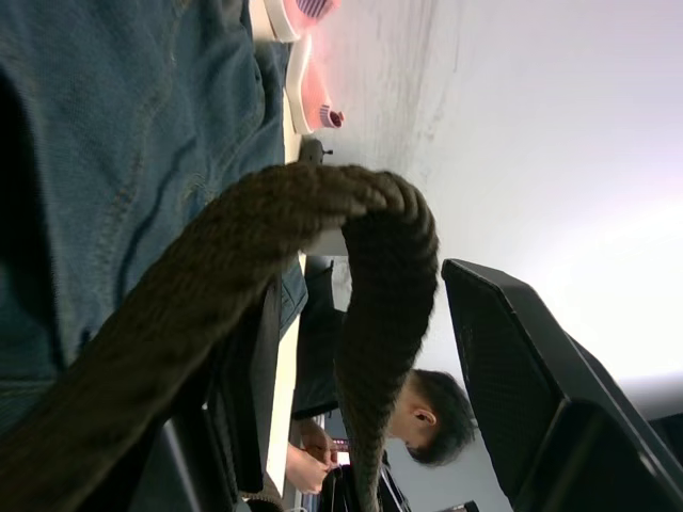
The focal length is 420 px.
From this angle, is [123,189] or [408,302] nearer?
[408,302]

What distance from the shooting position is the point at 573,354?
0.063 metres

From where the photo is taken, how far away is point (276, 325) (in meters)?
0.081

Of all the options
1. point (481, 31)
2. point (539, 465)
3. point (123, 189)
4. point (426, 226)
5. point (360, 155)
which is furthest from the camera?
point (360, 155)

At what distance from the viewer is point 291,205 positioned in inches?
2.45

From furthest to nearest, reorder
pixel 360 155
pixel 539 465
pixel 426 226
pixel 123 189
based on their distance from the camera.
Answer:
1. pixel 360 155
2. pixel 123 189
3. pixel 426 226
4. pixel 539 465

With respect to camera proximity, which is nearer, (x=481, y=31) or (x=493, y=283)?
(x=493, y=283)

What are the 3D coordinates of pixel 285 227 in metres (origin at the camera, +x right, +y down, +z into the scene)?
(-0.008, -0.004, 0.061)

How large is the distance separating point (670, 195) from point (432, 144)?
49.9 cm

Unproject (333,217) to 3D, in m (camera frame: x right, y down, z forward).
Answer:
(-0.001, -0.006, 0.064)

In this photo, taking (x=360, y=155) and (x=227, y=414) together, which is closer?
(x=227, y=414)

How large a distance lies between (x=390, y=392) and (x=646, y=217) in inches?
39.46

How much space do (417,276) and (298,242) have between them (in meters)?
0.032

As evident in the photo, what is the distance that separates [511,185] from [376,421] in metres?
0.815

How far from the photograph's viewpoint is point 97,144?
133mm

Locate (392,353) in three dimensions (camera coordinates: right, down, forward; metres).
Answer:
(0.013, 0.023, 0.098)

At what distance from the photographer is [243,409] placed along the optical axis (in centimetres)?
6.5

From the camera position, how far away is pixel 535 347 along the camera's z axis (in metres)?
0.062

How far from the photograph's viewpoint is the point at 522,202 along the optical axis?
2.841 ft

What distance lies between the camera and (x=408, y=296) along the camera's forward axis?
0.088m

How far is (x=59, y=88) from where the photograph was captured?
0.371 feet

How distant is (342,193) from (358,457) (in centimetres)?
8.7

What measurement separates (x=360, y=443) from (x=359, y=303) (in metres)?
0.042
